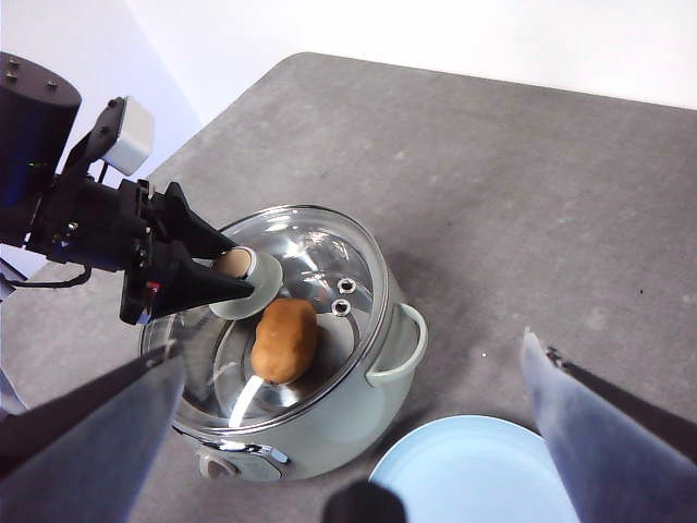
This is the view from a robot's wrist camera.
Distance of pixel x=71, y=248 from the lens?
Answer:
330 mm
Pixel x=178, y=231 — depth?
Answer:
411 mm
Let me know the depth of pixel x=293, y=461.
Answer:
416 mm
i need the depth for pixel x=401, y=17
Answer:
823 mm
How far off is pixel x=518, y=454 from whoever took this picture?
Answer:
427 mm
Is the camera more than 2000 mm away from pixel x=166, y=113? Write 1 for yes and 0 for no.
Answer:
0
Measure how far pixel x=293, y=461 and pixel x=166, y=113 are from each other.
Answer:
1362 mm
